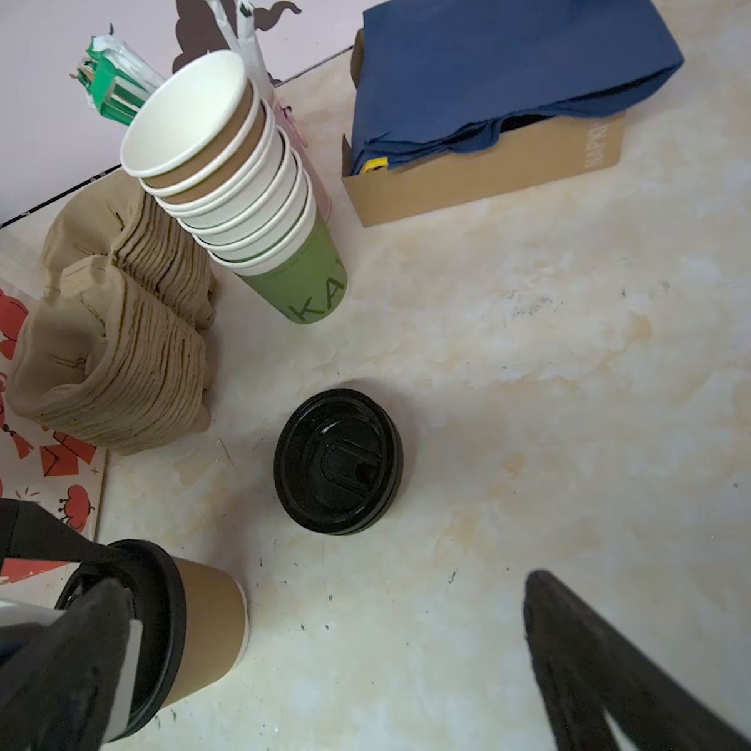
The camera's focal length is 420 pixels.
To line the gripper up with the paper cup at (211, 625), it should move 70 millimeters to the left and 155 millimeters down.
The separation between the fingertips and the pulp carriers at (116, 350) measures 235 millimeters.
For the fingertips to be even with the paper cup at (211, 625), the arm must advance 96 millimeters.
